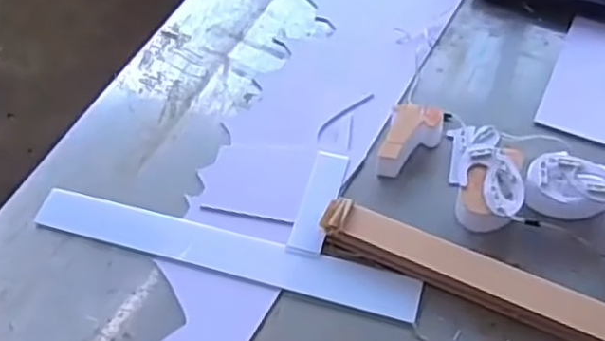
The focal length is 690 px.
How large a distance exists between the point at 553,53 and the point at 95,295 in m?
0.644

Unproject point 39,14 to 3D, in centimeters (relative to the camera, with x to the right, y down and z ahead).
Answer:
(-83.3, -49.2, 216.2)

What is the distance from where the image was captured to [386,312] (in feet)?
2.403

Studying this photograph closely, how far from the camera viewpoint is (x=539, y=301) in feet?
2.326

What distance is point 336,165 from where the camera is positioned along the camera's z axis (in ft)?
2.736

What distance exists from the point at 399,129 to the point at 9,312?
0.483 metres

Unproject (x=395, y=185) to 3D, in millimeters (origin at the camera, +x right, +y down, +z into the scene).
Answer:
(112, 18, 836)

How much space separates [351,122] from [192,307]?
30.1cm

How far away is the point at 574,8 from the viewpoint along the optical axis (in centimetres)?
93.4

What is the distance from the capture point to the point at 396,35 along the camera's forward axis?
3.093 ft

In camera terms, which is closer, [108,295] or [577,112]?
[108,295]

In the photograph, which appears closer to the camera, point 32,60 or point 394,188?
point 394,188

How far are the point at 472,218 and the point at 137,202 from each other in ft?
1.291

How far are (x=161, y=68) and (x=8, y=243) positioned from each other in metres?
0.306

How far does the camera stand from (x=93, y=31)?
215.3cm

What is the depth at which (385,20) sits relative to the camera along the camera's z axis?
0.963m

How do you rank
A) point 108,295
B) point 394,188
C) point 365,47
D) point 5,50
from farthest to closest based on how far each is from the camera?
point 5,50 → point 365,47 → point 394,188 → point 108,295

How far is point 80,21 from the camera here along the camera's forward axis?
7.112 feet

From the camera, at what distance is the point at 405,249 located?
2.460 feet

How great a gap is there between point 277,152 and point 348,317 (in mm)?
228

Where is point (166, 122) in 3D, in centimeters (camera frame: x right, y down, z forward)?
(-17.7, -6.3, 89.6)

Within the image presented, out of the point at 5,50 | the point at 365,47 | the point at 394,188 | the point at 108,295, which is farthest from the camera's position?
the point at 5,50
